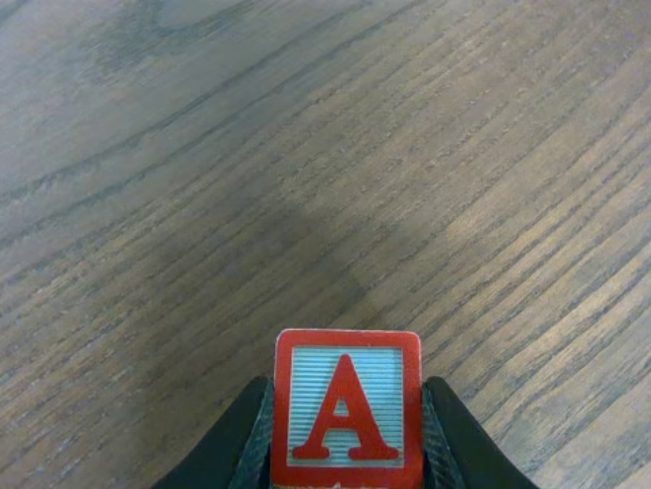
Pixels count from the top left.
Could you estimate how far the surface at column 431, row 25 is from the camera in metres? A rough figure will do. Return JSON. Answer: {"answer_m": 0.15}
Looking at this photo, what's the depth of the surface at column 491, row 38 in metres? A rough figure will do. Return JSON. Answer: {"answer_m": 0.15}
Is the gap between the camera and the surface at column 625, row 171 smaller than 0.2 m? Return JSON. Answer: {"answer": true}
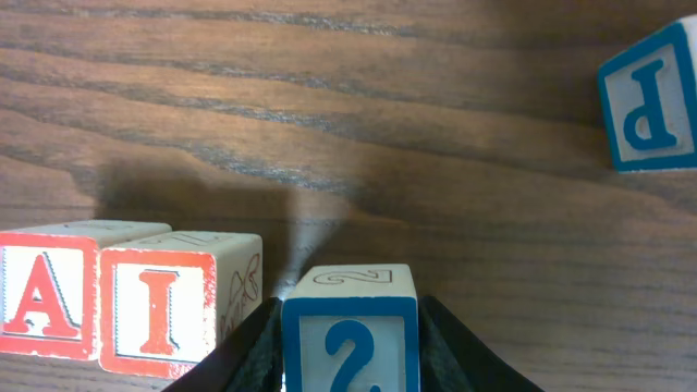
Could you estimate how far the surface at column 89, row 297 is from the camera in metres? A rough figure will do. Return JSON. Answer: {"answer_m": 0.08}
Looking at this photo, what's the depth of the surface at column 562, row 111 in metres? A rough figure will do. Return JSON. Answer: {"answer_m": 0.10}
Is the gap between the camera and the surface at column 24, row 298 smaller than 0.05 m? Return JSON. Answer: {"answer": false}
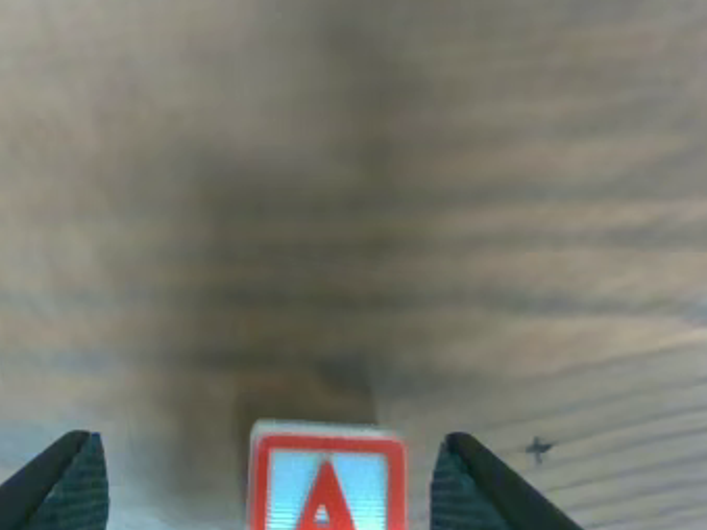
Could you estimate how far the surface at column 601, row 247 is from the camera in metres? A rough figure will do. Return JSON. Answer: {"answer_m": 0.18}
Looking at this photo, what's the depth of the surface at column 261, row 5 in metres? A rough figure will do. Return JSON. Answer: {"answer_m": 0.18}
Is the gap between the camera and the surface at column 662, row 259 smaller than 0.4 m? Return JSON. Answer: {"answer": true}
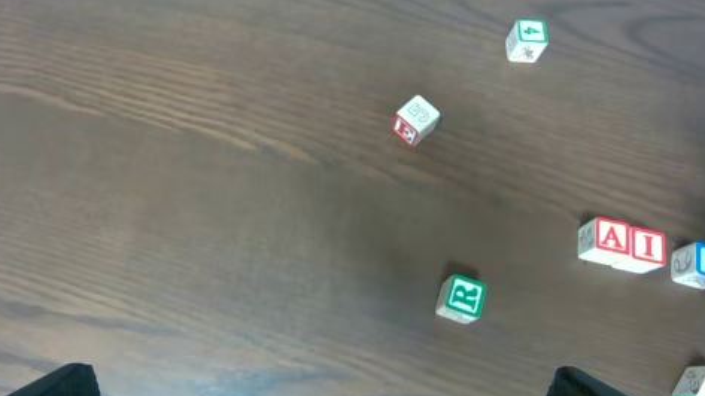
Could you estimate how far the surface at column 509, row 314 is from the camera in metres? A rough figure will do. Return JSON. Answer: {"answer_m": 0.42}
Looking at this photo, what's the depth of the surface at column 339, row 308 in metres? A rough figure will do. Return JSON. Answer: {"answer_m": 0.41}
Is the gap between the camera and the surface at column 291, row 87 smaller than 0.28 m? Return JSON. Answer: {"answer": false}
